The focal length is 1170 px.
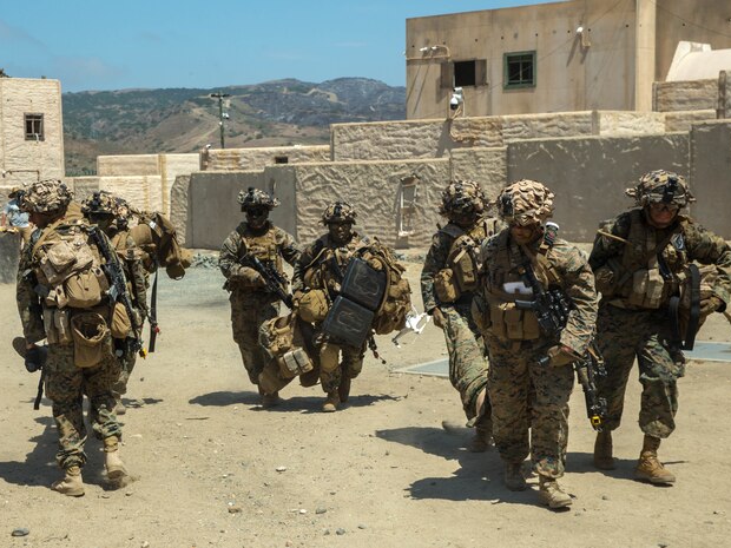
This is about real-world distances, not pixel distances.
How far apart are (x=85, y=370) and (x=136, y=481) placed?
2.53 ft

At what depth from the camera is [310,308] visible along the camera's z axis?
899 centimetres

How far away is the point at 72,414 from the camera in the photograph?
678cm

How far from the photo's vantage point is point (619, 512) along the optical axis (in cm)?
605

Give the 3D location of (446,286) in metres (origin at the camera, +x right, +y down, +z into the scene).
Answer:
(0.54, 0.09, 7.80)

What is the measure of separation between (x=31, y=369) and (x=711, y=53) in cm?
2372

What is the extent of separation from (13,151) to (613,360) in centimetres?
3752

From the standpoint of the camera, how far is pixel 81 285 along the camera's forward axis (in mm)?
6583

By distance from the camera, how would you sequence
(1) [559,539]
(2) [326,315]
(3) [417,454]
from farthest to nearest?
(2) [326,315] > (3) [417,454] > (1) [559,539]

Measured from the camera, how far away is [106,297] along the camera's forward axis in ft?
22.2

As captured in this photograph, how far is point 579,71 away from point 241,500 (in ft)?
80.4

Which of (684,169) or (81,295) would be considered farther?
(684,169)

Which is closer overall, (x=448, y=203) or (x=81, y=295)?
(x=81, y=295)

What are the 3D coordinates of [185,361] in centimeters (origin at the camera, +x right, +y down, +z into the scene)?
(-183, 89, 1194)

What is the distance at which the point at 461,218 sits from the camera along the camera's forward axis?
8.01 metres

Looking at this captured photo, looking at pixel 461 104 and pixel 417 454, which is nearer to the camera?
pixel 417 454

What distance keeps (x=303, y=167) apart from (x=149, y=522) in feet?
53.6

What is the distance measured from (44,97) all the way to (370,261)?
35.8 meters

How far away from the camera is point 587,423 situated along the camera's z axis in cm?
829

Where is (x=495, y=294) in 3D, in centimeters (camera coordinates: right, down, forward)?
(69, 11, 617)

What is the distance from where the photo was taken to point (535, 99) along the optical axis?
30.5 m

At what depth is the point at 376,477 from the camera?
7.03 metres

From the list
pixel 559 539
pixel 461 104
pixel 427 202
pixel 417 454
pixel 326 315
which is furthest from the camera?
pixel 461 104
